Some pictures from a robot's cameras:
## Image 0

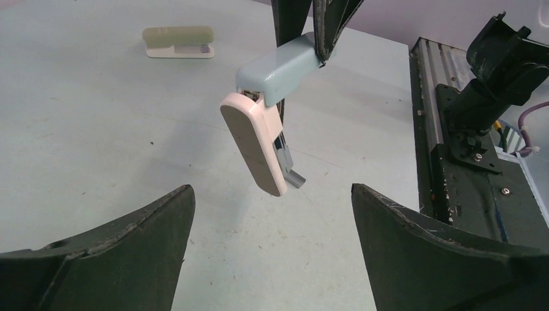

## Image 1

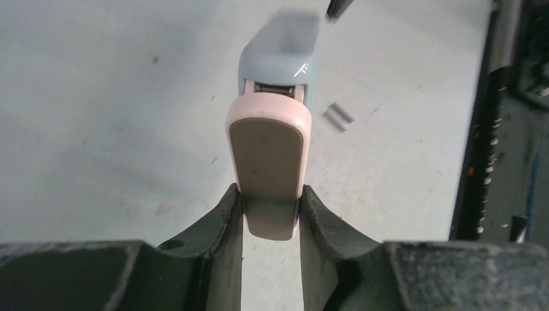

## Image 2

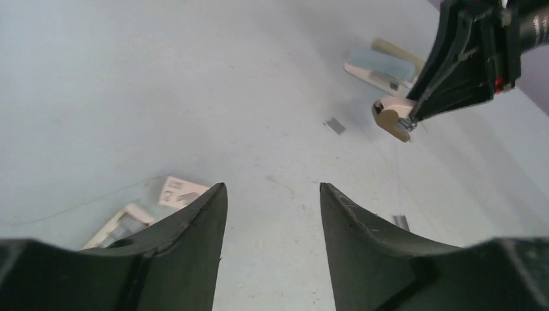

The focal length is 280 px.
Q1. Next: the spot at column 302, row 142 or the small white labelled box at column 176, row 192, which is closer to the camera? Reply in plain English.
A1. The small white labelled box at column 176, row 192 is nearer.

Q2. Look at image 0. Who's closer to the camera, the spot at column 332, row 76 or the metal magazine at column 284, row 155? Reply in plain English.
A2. The metal magazine at column 284, row 155 sits closer.

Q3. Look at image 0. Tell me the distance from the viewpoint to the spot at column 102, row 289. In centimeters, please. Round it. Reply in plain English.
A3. The depth is 7 cm.

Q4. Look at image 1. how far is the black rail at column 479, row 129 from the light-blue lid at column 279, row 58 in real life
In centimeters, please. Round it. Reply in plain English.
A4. Around 33 cm.

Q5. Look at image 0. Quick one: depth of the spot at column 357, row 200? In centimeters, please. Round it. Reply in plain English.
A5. Its depth is about 14 cm.

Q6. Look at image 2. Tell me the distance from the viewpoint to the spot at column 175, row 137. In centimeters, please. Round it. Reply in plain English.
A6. I'd say 33 cm.

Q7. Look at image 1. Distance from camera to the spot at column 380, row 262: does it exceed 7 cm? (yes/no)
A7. No

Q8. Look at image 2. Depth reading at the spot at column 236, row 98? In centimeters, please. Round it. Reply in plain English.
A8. The spot at column 236, row 98 sits about 39 cm away.

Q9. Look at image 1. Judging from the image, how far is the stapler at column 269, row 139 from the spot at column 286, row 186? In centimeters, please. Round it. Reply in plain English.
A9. roughly 3 cm

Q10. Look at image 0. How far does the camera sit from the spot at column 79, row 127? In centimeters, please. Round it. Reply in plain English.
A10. The camera is 32 cm from the spot at column 79, row 127.

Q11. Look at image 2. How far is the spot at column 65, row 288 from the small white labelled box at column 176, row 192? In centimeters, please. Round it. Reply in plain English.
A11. About 25 cm, straight-line.

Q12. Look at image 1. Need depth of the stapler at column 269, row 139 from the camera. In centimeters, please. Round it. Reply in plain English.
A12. Estimated at 9 cm.

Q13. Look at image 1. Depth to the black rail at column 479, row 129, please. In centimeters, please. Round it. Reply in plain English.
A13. Maybe 32 cm.

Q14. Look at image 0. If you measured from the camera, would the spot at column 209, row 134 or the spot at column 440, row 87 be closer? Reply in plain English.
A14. The closer one is the spot at column 209, row 134.

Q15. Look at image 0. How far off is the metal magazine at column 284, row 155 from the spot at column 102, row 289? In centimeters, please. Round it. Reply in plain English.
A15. Best guess: 15 cm.

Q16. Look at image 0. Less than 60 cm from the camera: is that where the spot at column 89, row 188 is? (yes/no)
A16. Yes

